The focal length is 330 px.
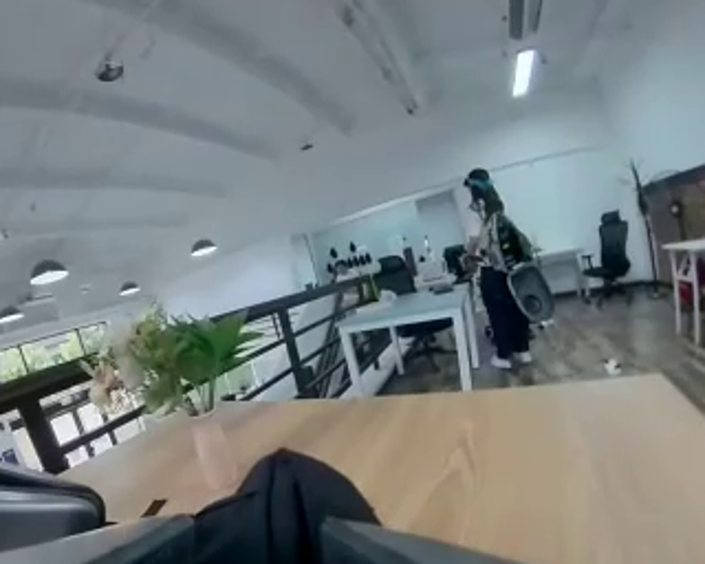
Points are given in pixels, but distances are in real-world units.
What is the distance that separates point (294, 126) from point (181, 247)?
3.003m

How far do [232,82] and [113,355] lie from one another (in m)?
4.235

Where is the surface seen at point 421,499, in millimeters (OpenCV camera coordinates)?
(96, 249, 350)

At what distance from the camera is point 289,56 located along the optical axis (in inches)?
138.11

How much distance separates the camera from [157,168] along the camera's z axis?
4485mm

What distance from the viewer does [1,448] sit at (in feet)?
1.479

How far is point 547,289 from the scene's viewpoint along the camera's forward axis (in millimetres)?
2678

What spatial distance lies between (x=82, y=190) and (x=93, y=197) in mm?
308

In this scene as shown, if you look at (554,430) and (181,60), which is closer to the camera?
(554,430)

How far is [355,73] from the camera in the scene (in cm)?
419.8

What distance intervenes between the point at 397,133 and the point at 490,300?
12.136 feet

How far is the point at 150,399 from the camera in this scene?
1.220 ft

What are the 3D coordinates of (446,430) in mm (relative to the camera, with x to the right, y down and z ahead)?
(161, 231, 513)

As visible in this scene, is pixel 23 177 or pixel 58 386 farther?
pixel 23 177

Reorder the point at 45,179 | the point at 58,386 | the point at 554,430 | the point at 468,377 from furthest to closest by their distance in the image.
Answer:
the point at 45,179
the point at 468,377
the point at 58,386
the point at 554,430

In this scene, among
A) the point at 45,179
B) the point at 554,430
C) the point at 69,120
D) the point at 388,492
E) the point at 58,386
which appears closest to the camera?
the point at 388,492

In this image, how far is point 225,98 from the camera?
12.653 ft

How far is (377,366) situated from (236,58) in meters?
3.418

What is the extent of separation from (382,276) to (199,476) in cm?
312.0

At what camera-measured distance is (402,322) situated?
2023 mm

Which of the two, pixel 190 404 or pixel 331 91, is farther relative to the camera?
pixel 331 91

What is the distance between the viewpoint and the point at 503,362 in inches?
111.03

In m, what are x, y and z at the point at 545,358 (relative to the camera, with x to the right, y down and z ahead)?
(1.676, 0.571, 2.780)
